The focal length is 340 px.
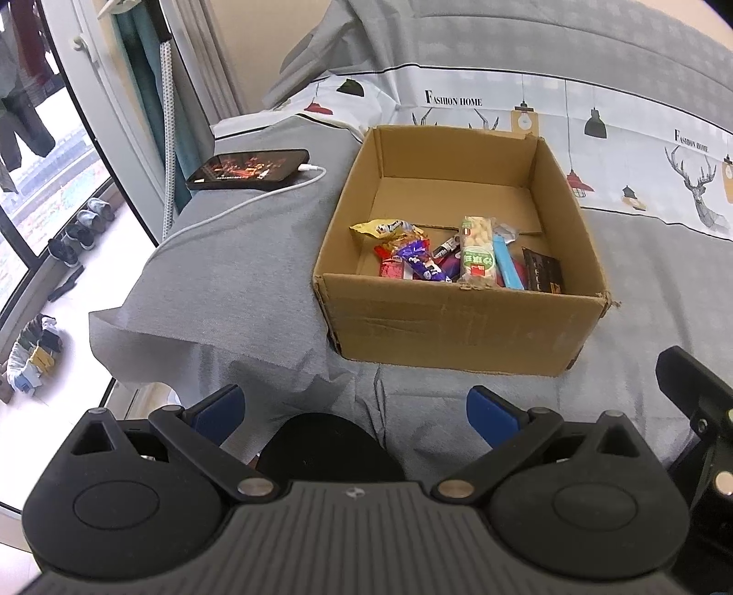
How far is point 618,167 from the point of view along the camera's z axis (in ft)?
1.73

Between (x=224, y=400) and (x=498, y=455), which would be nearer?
(x=498, y=455)

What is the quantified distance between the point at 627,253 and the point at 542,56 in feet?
1.43

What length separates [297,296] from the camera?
30.7cm

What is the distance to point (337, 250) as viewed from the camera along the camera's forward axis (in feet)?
1.22

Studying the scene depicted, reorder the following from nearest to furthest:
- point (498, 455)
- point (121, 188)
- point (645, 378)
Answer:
point (498, 455)
point (645, 378)
point (121, 188)

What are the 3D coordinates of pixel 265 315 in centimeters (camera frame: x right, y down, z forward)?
(-7.9, 0.9, 28.5)

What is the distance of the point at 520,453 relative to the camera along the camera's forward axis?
0.07m

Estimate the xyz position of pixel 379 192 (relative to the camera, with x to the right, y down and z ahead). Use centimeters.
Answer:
(3.6, -18.8, 54.7)

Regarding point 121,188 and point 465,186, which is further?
point 121,188

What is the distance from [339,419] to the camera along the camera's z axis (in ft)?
1.17

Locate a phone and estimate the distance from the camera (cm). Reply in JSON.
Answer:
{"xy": [248, 170], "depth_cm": 38.0}

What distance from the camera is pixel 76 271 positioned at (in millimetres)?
1619

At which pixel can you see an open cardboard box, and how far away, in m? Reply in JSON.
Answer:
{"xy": [458, 321], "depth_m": 0.310}

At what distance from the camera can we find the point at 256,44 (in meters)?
0.75

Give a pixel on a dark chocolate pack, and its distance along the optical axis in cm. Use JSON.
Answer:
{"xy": [543, 275], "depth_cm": 37.3}

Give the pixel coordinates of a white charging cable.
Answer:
[263, 195]

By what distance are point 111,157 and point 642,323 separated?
129.8cm

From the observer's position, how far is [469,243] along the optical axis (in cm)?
39.8

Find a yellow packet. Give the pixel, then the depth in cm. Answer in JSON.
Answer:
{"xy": [385, 229], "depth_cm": 41.5}

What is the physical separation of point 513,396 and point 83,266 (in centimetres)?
237.5

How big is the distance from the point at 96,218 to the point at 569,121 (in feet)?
8.46

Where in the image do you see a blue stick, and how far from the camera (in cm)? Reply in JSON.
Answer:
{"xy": [506, 263], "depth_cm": 39.8}
